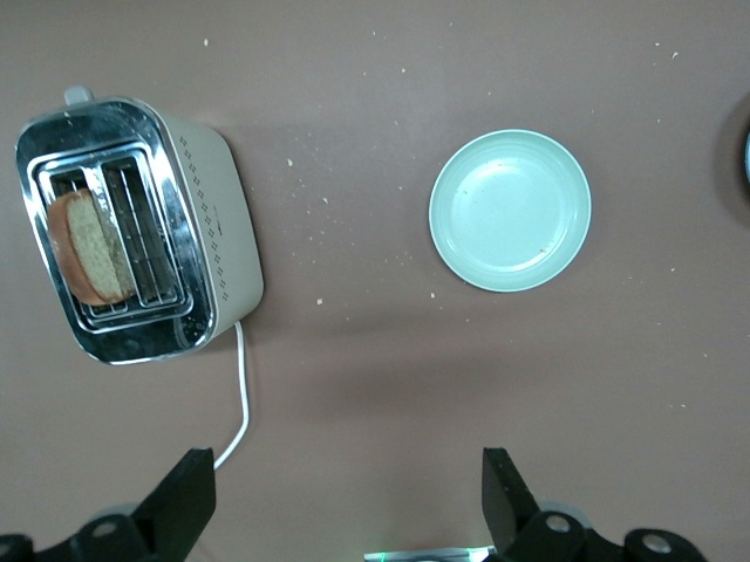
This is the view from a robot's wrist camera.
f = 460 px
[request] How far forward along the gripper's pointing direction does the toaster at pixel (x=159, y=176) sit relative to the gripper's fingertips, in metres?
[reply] 0.259 m
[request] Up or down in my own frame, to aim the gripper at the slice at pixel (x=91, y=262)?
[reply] up
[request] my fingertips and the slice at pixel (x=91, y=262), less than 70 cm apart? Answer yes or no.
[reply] yes
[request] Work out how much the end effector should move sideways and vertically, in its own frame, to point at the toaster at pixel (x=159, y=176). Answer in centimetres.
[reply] 18.9 cm to the left, 14.0 cm up
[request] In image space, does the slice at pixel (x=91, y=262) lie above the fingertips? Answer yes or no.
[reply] yes
